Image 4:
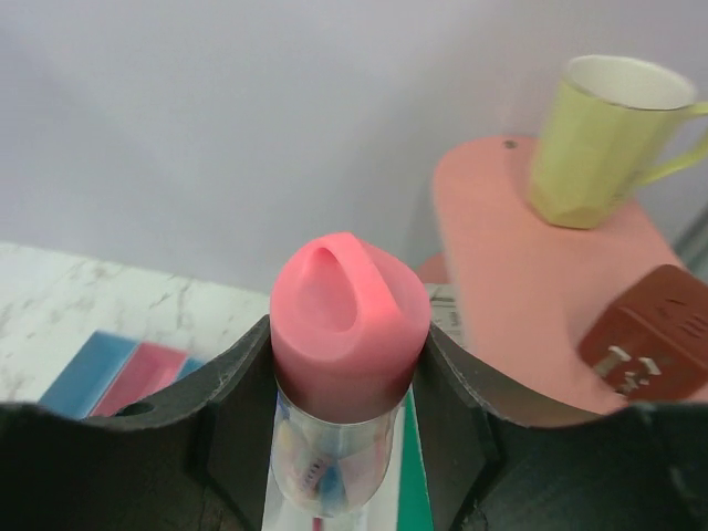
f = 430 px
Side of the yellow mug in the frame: right.
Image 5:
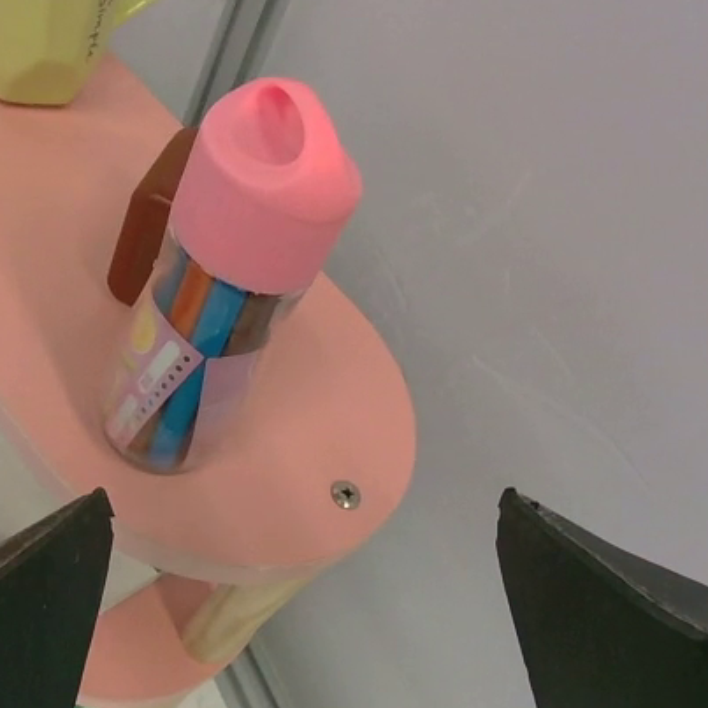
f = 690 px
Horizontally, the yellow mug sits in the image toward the left.
